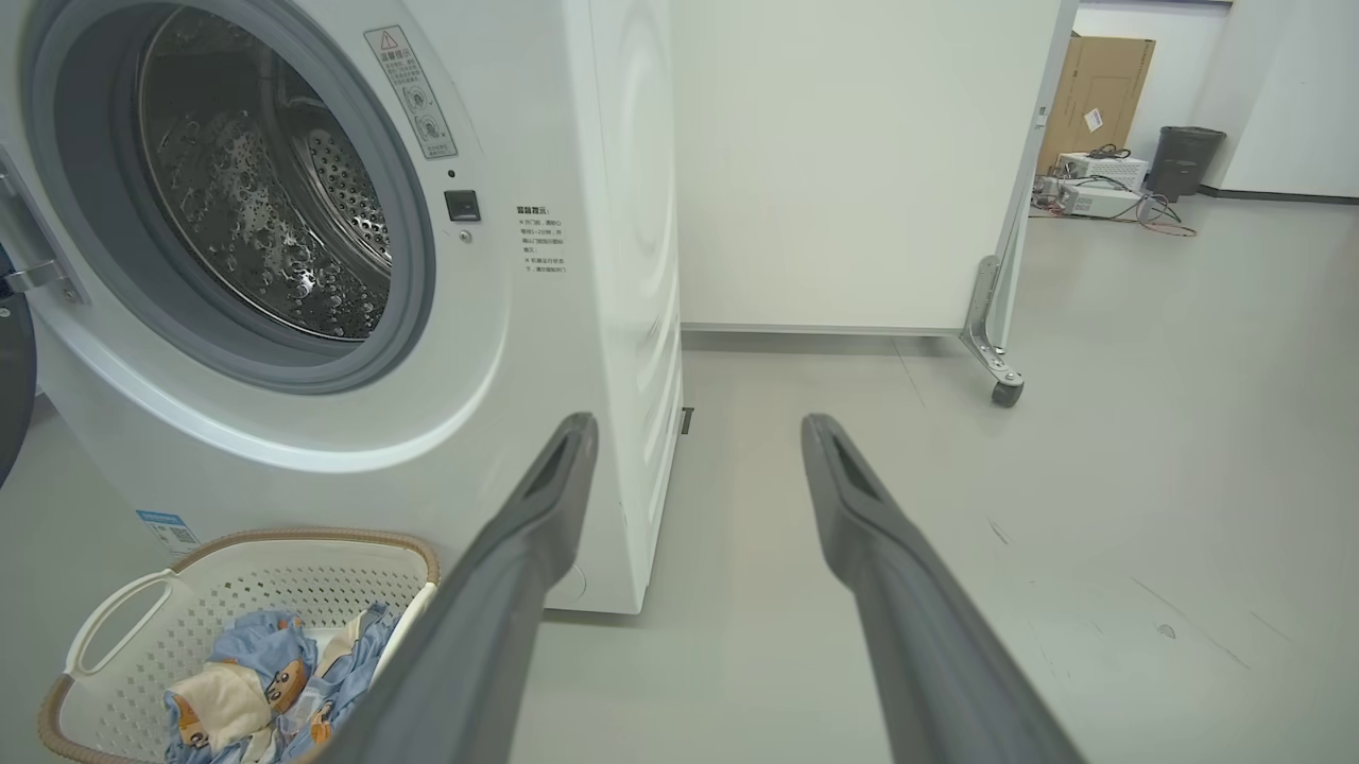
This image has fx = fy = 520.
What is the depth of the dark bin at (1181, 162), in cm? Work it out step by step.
Physical size ≈ 21.8 cm
Edge pixels: (1154, 155), (1205, 169)
Size in pixels = √((1205 - 1154)² + (169 - 155)²) = 53 px
Depth = focal length · physical size / size in pixels = 520 · 21.8 / 53 = 213.9 cm
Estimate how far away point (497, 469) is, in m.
0.47
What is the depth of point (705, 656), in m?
0.56
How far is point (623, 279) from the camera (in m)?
0.43
